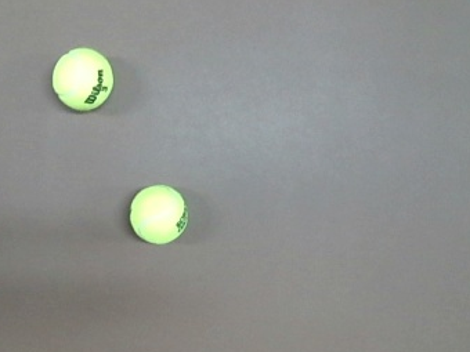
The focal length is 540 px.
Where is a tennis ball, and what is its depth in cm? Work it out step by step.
Pixel: (83, 72)
Edges: (82, 49), (82, 111)
Size in the image = 111 − 49 = 62 px
Physical size ≈ 6.8 cm
Distance from the camera = focal length × physical size ÷ size in the image = 540 × 6.8 ÷ 62 = 59.2 cm
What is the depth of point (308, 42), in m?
0.653
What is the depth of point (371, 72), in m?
0.659
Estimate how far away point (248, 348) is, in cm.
67.6
